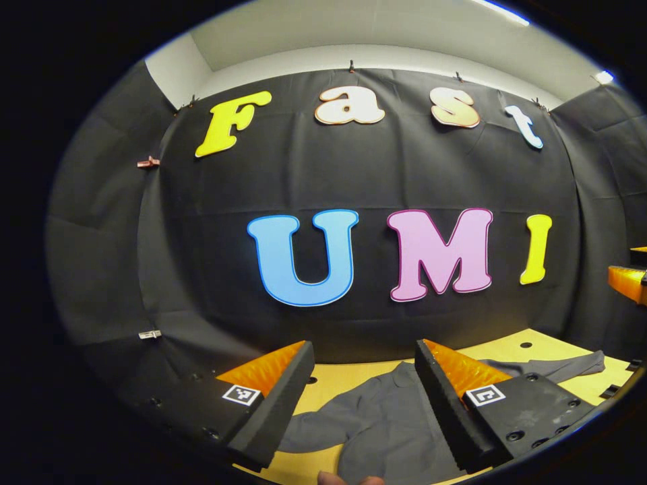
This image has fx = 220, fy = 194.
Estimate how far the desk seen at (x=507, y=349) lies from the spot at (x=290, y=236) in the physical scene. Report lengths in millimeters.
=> Roughly 935 millimetres
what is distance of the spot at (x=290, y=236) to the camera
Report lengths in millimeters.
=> Roughly 640 millimetres
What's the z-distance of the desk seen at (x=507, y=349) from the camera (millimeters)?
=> Roughly 500 millimetres
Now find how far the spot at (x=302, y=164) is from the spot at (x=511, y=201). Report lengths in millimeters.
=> Roughly 733 millimetres
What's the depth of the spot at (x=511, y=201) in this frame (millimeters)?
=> Roughly 528 millimetres
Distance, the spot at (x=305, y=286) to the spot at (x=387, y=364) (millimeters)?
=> Roughly 461 millimetres
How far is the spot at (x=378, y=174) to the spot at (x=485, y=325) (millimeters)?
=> Roughly 732 millimetres
